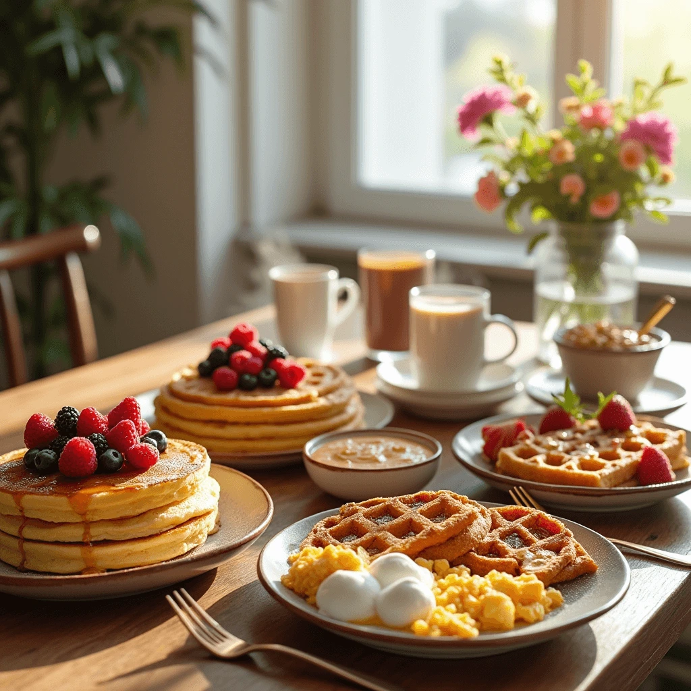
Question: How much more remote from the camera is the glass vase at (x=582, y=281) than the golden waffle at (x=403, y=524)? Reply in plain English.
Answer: 54 cm.

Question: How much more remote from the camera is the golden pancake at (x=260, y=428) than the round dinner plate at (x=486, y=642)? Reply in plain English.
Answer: 33 cm.

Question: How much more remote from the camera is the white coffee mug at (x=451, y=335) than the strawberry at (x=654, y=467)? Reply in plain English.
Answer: 28 cm.

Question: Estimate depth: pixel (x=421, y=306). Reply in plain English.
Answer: 143 cm from the camera.

